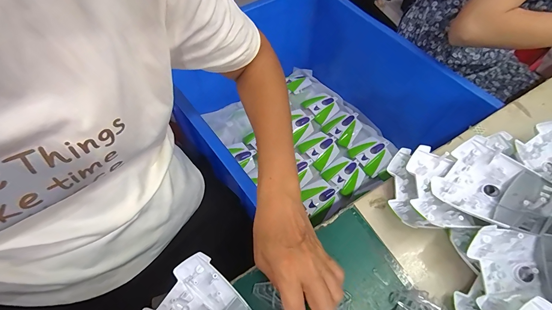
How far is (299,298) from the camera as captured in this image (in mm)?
261

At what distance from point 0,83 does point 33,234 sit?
190 mm

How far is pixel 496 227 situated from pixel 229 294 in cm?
29.1

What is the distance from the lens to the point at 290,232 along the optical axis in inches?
11.17

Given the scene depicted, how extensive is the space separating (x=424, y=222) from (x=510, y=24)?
37.0cm

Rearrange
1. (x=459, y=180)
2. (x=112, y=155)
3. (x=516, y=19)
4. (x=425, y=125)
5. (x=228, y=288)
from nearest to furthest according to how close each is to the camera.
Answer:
(x=112, y=155)
(x=228, y=288)
(x=459, y=180)
(x=516, y=19)
(x=425, y=125)

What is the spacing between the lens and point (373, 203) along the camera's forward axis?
0.368 m

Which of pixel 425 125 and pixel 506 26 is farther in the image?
pixel 425 125

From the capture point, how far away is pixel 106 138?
0.816 ft

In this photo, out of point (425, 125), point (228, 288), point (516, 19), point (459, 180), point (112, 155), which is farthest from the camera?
point (425, 125)

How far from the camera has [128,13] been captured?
222 mm

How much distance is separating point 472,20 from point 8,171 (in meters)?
0.638

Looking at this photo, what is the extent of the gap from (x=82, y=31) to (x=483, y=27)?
0.555 meters

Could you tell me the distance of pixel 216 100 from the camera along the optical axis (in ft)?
2.720

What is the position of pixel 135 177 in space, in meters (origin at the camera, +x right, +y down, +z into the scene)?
(-0.181, 0.029, 0.357)

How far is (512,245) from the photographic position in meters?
0.292

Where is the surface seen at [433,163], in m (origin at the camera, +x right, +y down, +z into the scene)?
(0.202, 0.011, 0.355)

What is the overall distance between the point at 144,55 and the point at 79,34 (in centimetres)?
5.7

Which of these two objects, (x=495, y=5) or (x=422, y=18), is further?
(x=422, y=18)

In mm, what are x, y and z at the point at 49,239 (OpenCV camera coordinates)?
(-245, 91, 300)

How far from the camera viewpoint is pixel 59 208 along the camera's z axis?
1.005ft

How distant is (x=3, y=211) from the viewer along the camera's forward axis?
226 millimetres

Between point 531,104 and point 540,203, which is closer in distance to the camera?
point 540,203
